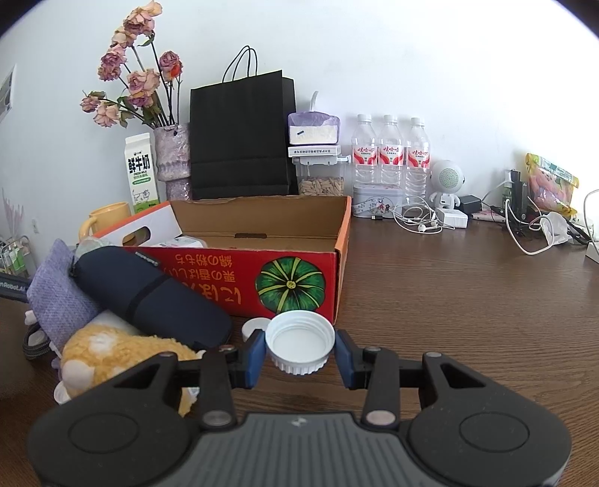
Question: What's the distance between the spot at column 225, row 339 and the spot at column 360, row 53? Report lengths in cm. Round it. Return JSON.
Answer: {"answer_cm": 69}

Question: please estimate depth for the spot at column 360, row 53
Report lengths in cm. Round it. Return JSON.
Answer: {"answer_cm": 52}

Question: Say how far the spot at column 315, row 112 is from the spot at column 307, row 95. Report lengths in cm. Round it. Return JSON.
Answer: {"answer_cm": 15}

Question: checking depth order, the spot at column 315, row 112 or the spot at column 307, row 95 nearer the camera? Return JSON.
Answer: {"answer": "spot at column 315, row 112"}

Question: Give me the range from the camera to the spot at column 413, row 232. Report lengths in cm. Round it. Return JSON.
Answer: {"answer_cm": 47}

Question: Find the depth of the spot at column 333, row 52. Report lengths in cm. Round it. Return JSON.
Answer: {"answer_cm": 53}

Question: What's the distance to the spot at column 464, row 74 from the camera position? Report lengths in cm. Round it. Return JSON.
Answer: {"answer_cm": 47}

